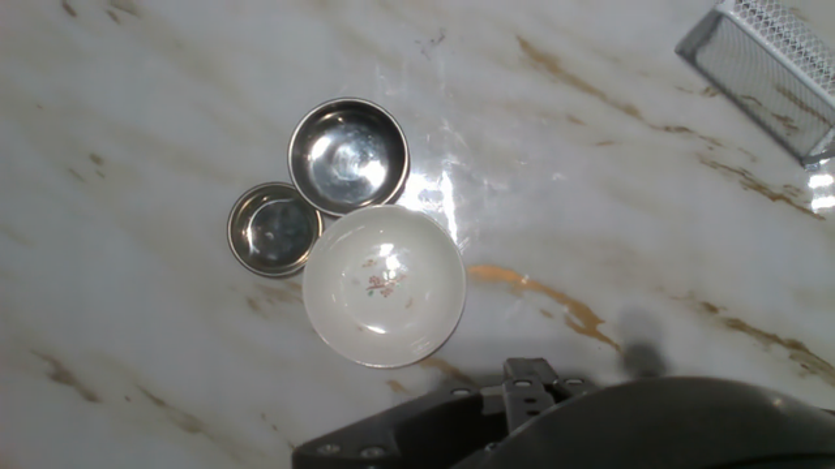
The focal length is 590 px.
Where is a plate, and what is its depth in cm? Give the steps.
Location: (384, 271)
Endpoints: (304, 286), (465, 286)
Apparent size = 465 − 304 = 161 px
Actual size ≈ 10.4 cm
Distance from the camera = focal length × actual size / apparent size = 590 × 10.4 / 161 = 38.1 cm
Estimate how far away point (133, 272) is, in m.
0.390
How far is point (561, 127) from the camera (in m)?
0.393
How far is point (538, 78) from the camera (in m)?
0.395
